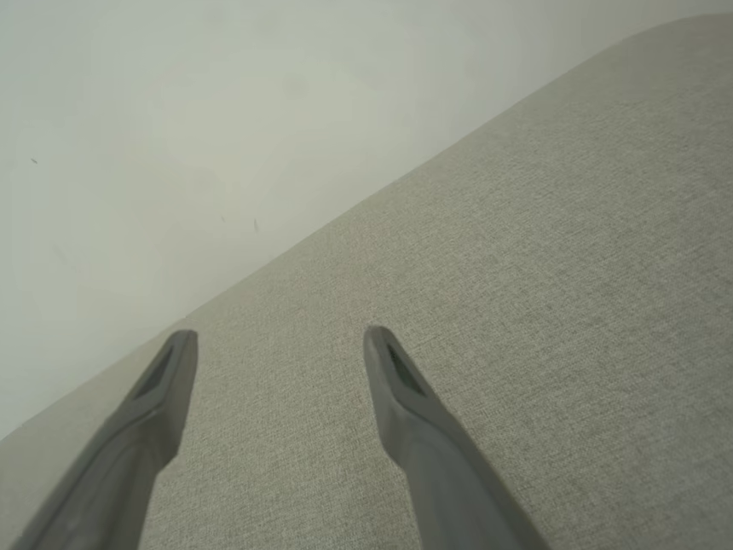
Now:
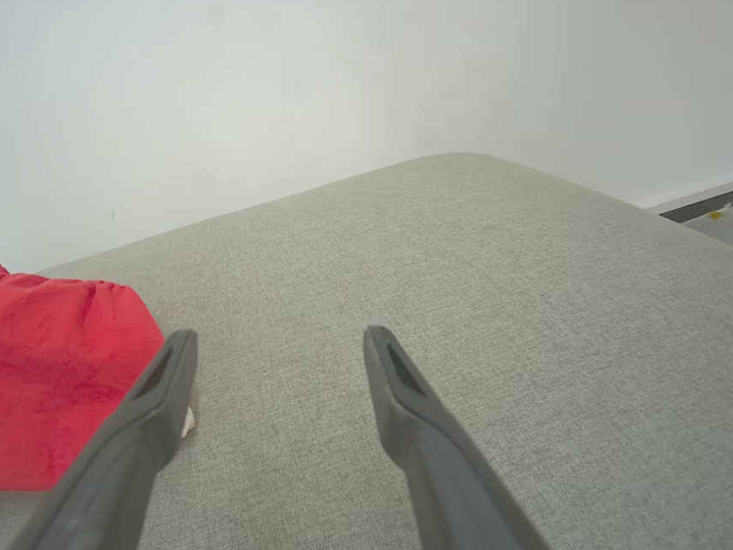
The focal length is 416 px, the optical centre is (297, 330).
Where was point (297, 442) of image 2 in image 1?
[619, 502]
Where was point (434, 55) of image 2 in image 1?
out of view
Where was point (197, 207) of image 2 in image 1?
[336, 196]
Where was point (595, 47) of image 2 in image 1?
out of view
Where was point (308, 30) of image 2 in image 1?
out of view
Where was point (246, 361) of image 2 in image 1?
[490, 385]
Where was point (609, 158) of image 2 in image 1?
out of view
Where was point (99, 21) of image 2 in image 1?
[200, 39]
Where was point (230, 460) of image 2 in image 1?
hidden
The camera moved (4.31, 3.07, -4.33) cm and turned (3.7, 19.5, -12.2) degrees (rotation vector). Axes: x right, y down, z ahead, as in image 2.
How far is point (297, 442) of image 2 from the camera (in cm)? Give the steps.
Match in image 1: (619, 502)
Lens distortion: too large to triangulate
Depth ≈ 20.3 cm
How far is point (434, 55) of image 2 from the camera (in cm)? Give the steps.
Match in image 1: out of view, so can't triangulate
Depth ≈ 59.7 cm
